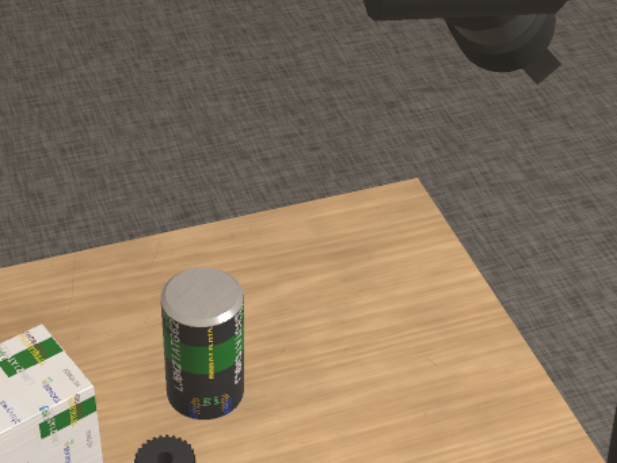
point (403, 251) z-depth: 124cm
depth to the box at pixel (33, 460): 84cm
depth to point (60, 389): 84cm
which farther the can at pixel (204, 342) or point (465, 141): point (465, 141)
